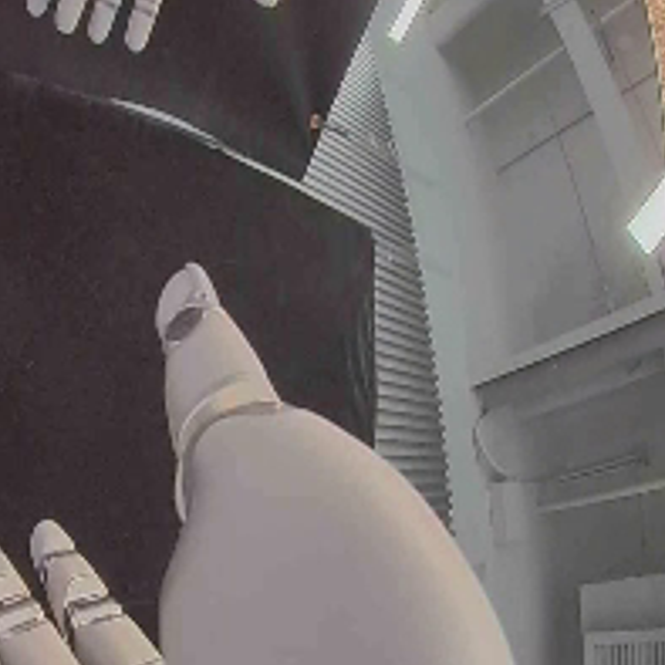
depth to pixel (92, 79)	71.8 centimetres.
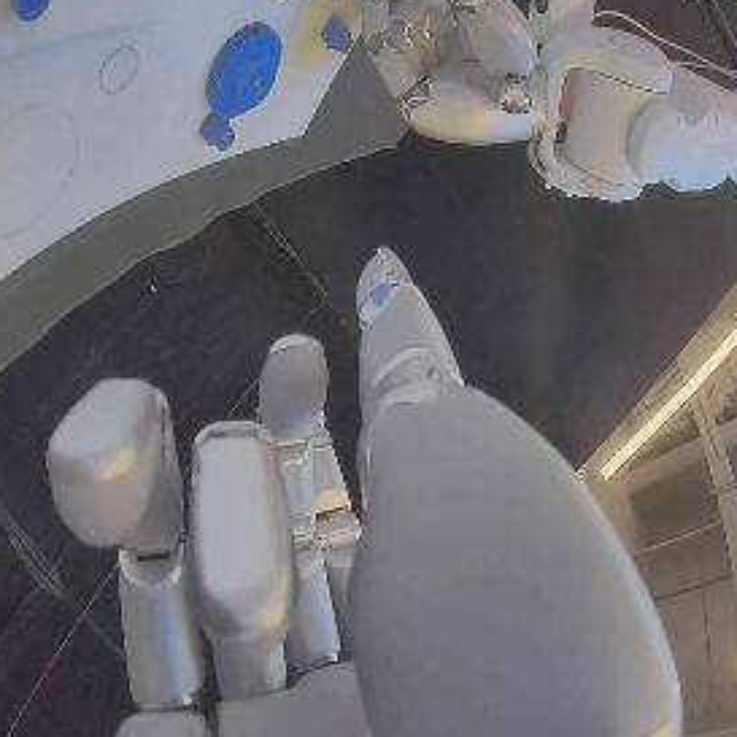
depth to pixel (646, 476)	249.6 centimetres.
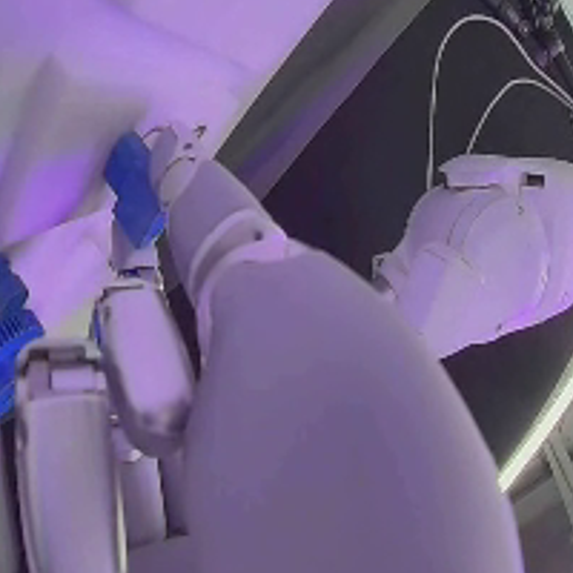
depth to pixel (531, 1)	55.7 centimetres.
